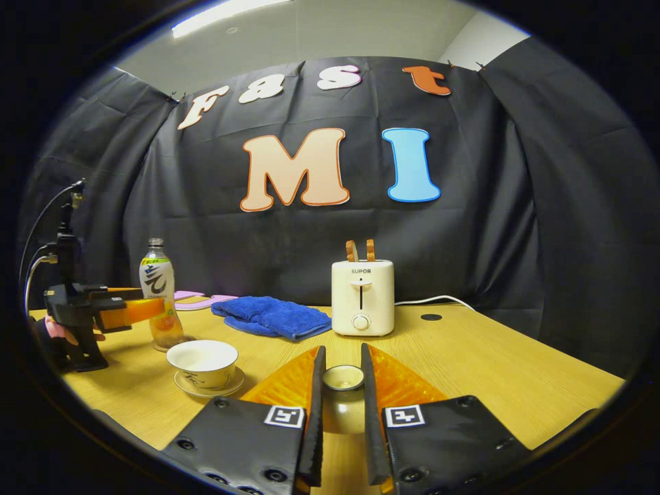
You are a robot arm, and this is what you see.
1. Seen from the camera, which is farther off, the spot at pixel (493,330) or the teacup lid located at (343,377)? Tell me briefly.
The spot at pixel (493,330).
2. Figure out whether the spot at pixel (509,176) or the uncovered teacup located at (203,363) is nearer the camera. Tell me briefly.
The uncovered teacup located at (203,363) sits closer.
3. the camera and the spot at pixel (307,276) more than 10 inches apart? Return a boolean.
True
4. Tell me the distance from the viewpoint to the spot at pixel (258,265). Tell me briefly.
Somewhere near 31.5 inches.
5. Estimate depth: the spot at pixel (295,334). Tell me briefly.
Maybe 16.6 inches.
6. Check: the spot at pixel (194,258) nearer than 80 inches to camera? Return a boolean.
True
